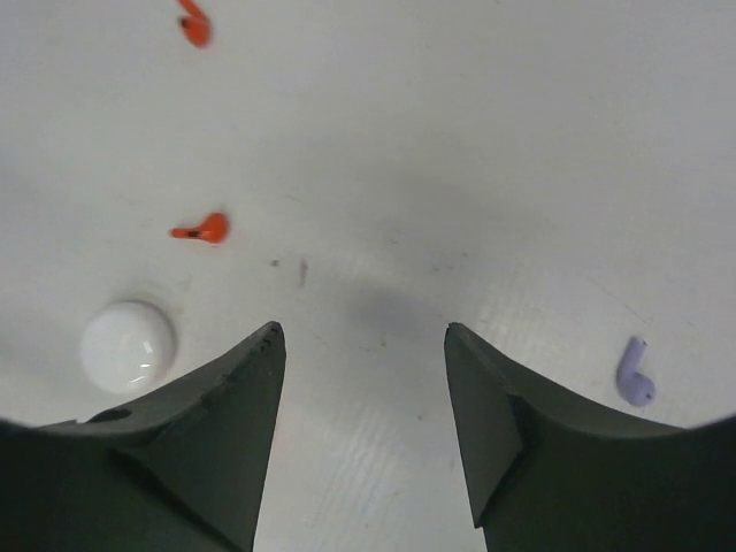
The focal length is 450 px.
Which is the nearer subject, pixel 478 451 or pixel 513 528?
pixel 513 528

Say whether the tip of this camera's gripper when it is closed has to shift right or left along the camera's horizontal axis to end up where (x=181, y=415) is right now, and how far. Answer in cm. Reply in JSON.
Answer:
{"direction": "left", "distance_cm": 2.9}

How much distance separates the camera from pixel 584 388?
22.6cm

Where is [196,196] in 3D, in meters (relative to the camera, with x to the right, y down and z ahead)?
(-0.096, -0.046, 0.247)

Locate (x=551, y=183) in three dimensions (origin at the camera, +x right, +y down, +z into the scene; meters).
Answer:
(0.093, -0.049, 0.227)

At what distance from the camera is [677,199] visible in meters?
0.220

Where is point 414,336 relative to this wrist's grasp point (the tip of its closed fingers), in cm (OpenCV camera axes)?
(2.5, 1.2, 8.6)

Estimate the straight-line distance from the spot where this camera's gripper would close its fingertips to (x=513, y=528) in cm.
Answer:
7.8

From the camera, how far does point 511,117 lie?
0.229 meters

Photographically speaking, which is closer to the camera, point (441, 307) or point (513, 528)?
point (513, 528)

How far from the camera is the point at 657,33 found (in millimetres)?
221

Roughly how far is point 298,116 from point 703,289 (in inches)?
8.85

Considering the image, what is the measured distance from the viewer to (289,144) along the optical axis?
24.1cm

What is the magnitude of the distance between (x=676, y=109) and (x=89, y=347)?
326 millimetres

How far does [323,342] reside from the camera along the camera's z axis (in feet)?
0.788

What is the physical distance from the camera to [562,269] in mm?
227

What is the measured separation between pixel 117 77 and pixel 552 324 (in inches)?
10.80

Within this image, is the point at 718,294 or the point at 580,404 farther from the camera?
the point at 718,294

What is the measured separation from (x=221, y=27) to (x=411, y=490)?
0.272 m

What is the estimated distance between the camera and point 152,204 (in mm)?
250

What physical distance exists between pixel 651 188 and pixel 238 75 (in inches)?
8.82

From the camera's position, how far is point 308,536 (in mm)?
242

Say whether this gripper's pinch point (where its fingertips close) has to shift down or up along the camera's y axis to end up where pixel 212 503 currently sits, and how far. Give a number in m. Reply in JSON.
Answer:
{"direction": "down", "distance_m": 0.022}

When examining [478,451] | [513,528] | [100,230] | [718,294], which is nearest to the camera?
[513,528]

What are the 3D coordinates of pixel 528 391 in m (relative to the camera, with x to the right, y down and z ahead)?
(0.032, 0.022, 0.089)

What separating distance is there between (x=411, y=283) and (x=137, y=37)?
20.7cm

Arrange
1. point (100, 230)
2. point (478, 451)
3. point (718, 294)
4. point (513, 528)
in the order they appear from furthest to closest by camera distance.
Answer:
point (100, 230)
point (718, 294)
point (478, 451)
point (513, 528)
